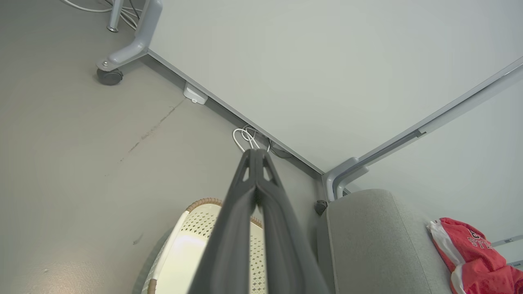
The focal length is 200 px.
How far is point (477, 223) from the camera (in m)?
1.045
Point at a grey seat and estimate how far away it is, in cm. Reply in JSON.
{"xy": [378, 255], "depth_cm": 49.2}
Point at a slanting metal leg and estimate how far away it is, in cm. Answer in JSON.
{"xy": [131, 52], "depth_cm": 64.0}
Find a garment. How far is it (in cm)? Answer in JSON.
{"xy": [474, 263], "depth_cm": 40.2}
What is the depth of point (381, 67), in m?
0.642
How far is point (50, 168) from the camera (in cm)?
39.8
